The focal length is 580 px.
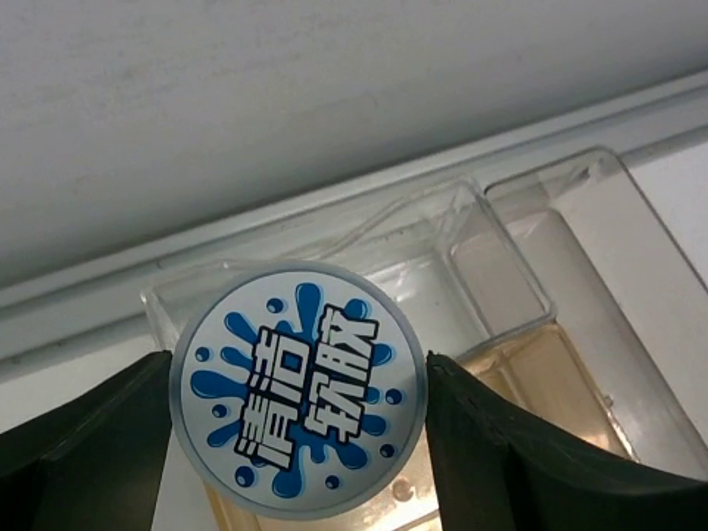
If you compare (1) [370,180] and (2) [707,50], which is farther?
(2) [707,50]

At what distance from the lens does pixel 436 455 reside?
0.417 feet

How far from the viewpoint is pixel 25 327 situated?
302mm

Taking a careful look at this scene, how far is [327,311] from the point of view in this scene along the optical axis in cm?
13.8

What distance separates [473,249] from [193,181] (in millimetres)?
160

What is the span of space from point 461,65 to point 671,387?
21.0cm

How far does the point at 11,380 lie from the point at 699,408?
1.166ft

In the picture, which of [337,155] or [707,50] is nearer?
[337,155]

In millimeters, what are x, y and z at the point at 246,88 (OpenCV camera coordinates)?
(-53, -86, 285)

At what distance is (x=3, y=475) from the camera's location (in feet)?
0.22

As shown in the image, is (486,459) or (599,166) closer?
(486,459)

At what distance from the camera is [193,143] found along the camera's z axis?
30.2 centimetres

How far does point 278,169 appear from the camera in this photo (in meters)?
0.35

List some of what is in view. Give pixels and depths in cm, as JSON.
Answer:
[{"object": "round blue roll", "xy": [298, 430], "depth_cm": 13.3}]

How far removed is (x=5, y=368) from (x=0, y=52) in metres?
0.16

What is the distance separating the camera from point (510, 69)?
0.36 meters

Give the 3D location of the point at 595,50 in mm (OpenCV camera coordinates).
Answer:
(152, -135, 378)

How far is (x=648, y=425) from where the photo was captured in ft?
0.98
